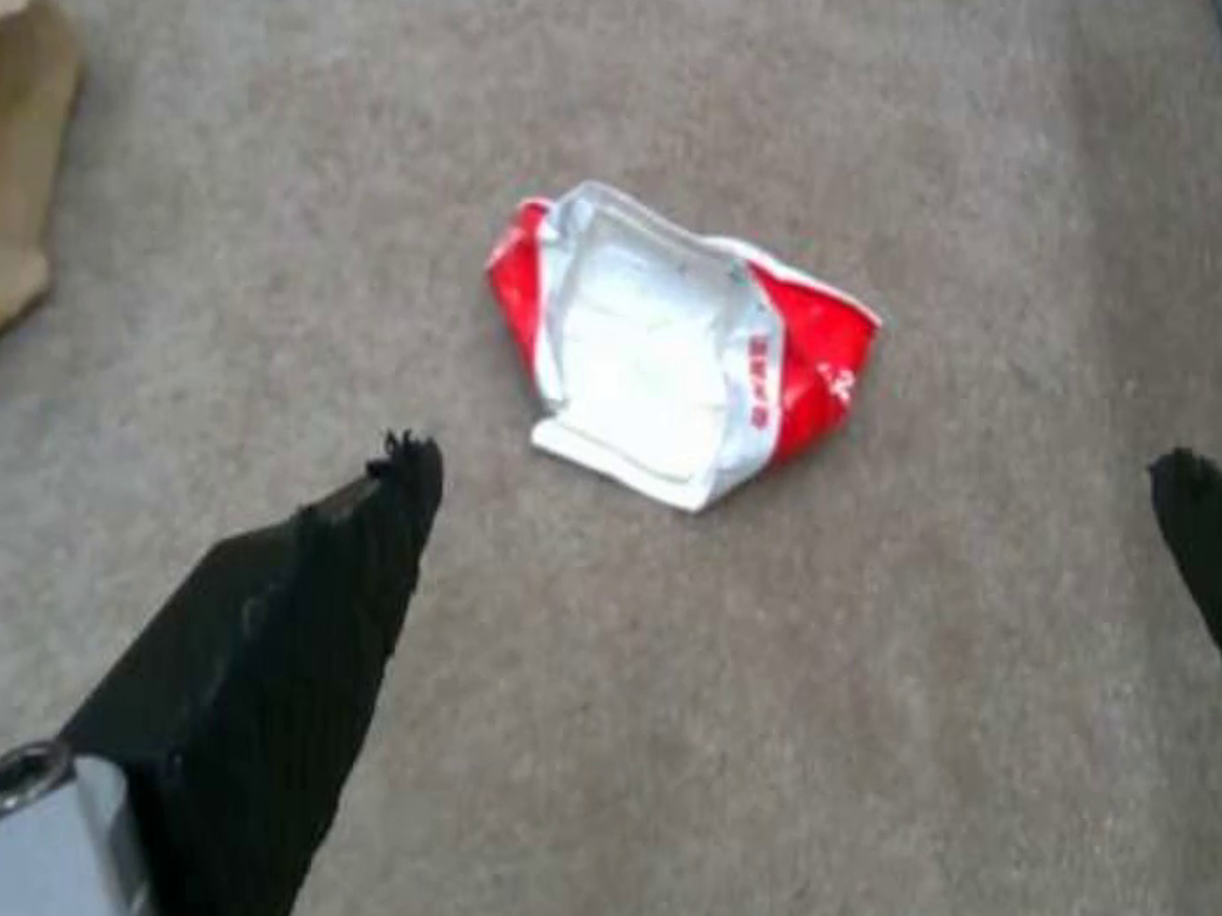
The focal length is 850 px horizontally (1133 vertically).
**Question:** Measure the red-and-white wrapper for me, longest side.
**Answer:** Around 14.0cm long.

